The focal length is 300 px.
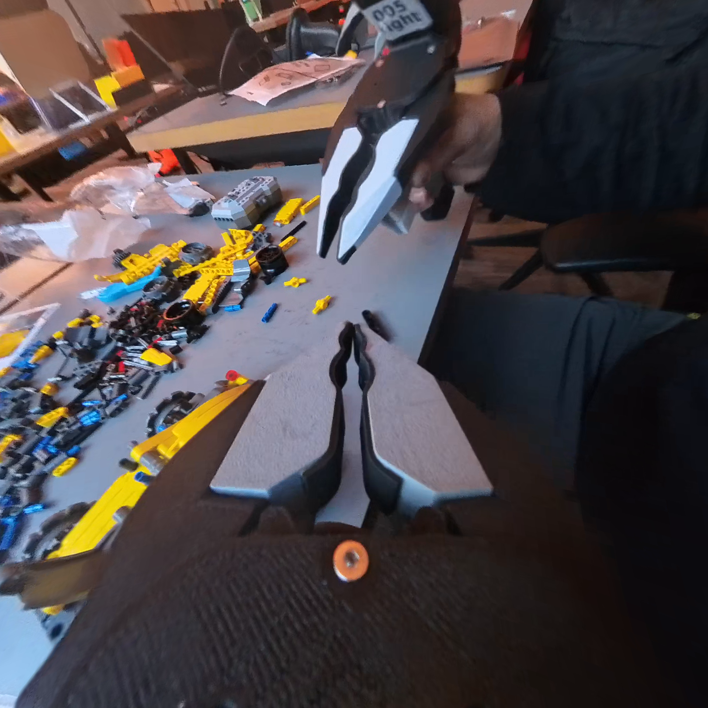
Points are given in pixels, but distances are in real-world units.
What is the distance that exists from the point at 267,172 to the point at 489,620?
2.152 ft

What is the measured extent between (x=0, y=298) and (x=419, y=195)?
2.063 feet

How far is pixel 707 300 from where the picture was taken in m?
0.335

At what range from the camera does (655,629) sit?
151 mm

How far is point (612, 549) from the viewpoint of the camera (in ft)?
0.585

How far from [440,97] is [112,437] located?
1.122 feet

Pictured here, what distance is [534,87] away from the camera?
25.9cm

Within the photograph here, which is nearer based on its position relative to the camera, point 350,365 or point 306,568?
point 306,568

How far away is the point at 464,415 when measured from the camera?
0.273 ft

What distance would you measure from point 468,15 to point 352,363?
36.09 inches

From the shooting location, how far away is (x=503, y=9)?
60.4 centimetres

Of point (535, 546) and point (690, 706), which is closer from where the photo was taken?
point (535, 546)

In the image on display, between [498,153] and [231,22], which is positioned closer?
[498,153]

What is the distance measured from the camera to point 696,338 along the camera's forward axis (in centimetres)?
18.1

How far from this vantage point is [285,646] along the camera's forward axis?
41 millimetres

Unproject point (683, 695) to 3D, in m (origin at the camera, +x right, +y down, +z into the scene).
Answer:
(0.154, 0.160, 0.139)

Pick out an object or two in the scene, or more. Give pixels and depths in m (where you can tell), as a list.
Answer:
- blue pin (269, 312): 0.285 m
- small black pin (373, 320)
- grey table (402, 291): 0.270 m
- grey motor block (245, 202): 0.393 m

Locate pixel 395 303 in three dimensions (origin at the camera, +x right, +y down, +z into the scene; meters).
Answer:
(0.037, -0.045, 0.262)
